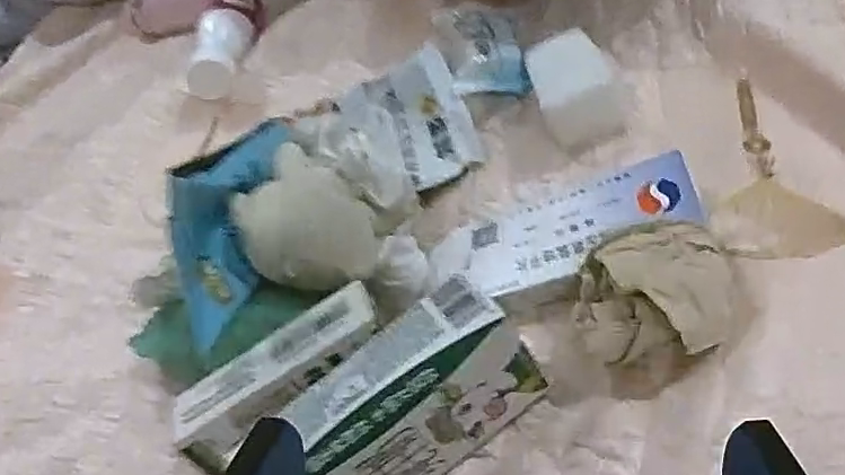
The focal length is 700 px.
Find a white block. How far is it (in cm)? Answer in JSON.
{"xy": [575, 81], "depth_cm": 32.2}
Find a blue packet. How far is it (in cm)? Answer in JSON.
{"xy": [209, 228], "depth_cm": 27.4}
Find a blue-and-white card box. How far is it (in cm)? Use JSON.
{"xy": [588, 219], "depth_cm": 28.9}
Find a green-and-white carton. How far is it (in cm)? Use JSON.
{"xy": [407, 411], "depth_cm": 23.1}
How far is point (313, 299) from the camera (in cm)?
29.0
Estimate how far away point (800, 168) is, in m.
0.279
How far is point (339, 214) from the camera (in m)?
0.293
